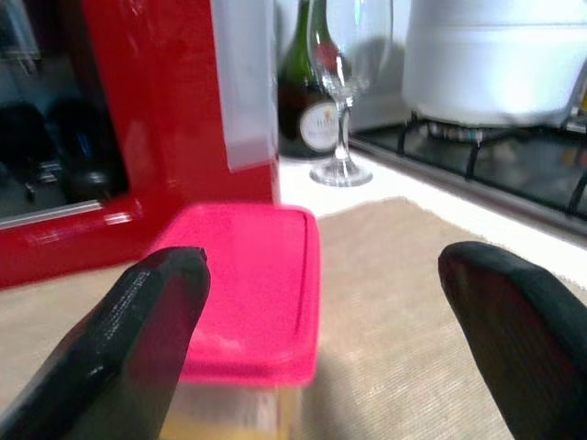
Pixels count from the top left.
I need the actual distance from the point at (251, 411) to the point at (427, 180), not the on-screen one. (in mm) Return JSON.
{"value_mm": 328}
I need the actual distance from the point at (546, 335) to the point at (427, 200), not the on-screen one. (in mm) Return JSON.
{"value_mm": 320}
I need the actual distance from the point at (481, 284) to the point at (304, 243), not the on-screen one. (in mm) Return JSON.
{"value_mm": 90}
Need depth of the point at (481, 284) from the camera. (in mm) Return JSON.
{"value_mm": 81}
